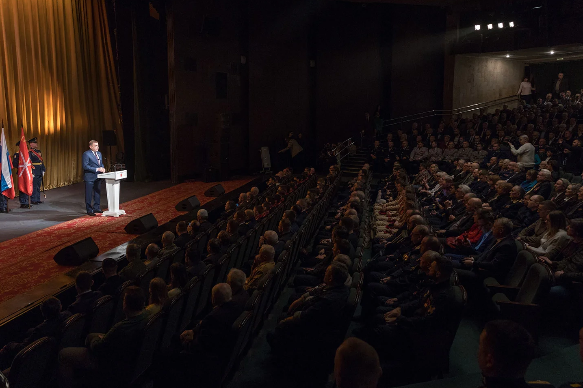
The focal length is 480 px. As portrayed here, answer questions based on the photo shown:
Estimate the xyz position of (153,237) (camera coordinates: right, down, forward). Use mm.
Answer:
(-1692, 538, 5886)

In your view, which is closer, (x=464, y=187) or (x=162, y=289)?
(x=162, y=289)

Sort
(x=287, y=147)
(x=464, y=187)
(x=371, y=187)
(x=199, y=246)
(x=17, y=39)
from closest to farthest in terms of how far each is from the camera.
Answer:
1. (x=199, y=246)
2. (x=464, y=187)
3. (x=17, y=39)
4. (x=371, y=187)
5. (x=287, y=147)

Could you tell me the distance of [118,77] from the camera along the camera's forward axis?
36.3ft

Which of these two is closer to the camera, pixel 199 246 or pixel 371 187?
pixel 199 246

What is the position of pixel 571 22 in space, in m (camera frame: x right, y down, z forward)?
(7.55, -4.64, 13.38)

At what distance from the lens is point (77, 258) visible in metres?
5.01

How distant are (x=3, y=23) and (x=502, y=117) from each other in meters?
11.7

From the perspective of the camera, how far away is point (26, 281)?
457 centimetres

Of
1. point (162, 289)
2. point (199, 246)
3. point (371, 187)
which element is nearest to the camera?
point (162, 289)

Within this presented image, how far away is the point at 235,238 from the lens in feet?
16.3

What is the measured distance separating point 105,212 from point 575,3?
43.1ft

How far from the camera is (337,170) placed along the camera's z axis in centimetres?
1020

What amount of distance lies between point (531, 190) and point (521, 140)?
129 inches

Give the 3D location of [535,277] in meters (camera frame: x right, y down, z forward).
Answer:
(1.66, 0.57, 3.41)

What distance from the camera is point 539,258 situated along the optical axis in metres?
3.88

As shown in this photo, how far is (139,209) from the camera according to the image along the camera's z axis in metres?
8.15

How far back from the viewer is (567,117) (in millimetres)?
11462

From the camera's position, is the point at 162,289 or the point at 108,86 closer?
the point at 162,289

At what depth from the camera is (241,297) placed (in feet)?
10.1

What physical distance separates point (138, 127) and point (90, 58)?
205 cm

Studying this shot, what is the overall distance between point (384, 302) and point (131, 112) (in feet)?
30.2

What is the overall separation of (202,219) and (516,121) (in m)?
9.80
